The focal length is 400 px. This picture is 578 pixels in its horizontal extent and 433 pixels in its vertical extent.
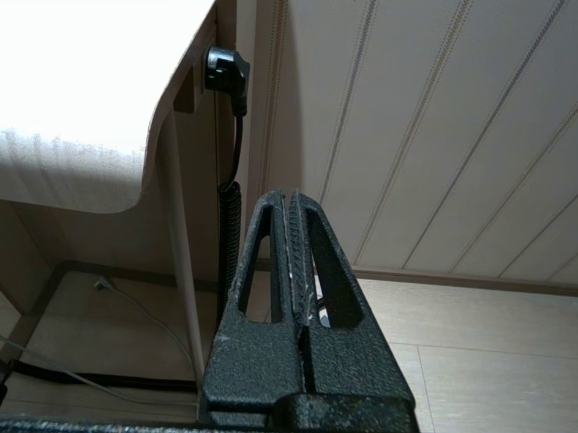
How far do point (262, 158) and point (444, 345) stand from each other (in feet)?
1.966

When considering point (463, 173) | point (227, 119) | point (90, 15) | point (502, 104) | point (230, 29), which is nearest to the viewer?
point (90, 15)

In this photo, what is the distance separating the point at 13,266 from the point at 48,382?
0.836 feet

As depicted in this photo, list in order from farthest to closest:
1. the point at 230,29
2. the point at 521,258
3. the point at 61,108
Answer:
the point at 521,258, the point at 230,29, the point at 61,108

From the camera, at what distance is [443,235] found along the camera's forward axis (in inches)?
31.54

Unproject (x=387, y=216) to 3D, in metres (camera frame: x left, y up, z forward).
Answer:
(-0.186, -0.001, 0.779)

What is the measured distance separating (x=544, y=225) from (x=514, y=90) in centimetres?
30.6

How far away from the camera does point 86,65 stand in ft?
0.761

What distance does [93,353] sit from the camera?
818 mm

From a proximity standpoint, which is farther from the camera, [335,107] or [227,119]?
[335,107]

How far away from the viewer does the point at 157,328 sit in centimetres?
87.1

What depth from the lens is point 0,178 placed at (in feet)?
0.737

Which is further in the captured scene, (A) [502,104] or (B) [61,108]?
(A) [502,104]

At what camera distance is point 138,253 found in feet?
2.910

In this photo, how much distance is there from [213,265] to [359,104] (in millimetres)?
482

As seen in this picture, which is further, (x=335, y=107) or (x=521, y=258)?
(x=521, y=258)

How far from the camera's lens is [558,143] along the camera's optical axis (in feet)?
2.072

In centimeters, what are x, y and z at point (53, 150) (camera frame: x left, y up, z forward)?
(13.4, 3.8, 21.2)

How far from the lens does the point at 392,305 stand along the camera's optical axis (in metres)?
0.968

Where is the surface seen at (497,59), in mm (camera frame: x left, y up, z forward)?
(-272, 207, 545)

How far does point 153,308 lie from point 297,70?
63.7cm

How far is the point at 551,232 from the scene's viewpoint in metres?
0.775

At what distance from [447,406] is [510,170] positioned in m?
0.490
